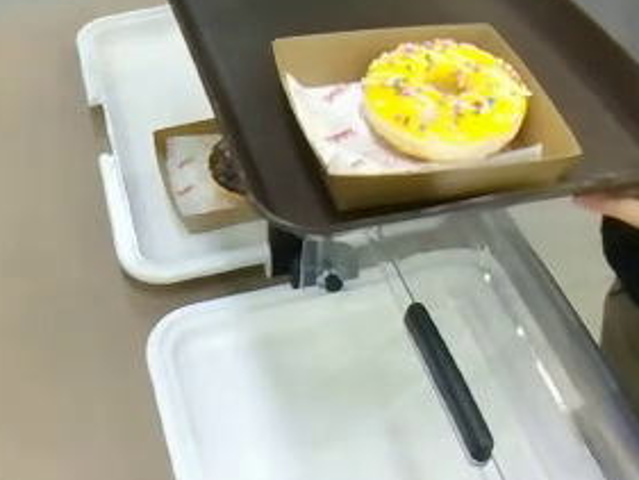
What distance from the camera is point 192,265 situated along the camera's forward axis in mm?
683

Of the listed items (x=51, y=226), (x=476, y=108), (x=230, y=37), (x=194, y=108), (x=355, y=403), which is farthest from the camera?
(x=194, y=108)

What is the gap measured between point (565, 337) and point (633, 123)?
0.639ft

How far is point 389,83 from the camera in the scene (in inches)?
17.77

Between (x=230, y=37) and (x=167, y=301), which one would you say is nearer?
(x=230, y=37)

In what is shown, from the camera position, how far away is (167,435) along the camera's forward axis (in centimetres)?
56.6

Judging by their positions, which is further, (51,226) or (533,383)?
(51,226)

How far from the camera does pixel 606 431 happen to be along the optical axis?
576 mm

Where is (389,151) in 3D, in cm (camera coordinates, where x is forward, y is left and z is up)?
(44.7, -3.9, 4.8)

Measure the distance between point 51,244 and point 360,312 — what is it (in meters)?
0.291

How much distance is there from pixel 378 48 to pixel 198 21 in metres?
0.142

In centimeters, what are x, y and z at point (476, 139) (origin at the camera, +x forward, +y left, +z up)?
(43.2, -8.4, 5.3)

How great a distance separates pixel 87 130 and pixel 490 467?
53.8 cm

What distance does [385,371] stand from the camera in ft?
2.065

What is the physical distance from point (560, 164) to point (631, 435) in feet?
0.772

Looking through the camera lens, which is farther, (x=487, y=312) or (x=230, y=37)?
(x=487, y=312)

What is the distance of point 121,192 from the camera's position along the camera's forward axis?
746 mm

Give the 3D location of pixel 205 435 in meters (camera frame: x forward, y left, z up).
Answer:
(0.585, 0.081, -0.142)

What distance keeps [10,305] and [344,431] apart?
0.309 meters

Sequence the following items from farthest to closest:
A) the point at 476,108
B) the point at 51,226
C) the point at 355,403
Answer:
the point at 51,226, the point at 355,403, the point at 476,108

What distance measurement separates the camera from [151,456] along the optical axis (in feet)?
1.903

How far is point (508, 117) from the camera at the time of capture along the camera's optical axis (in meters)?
0.442

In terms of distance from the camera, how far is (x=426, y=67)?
46.4cm
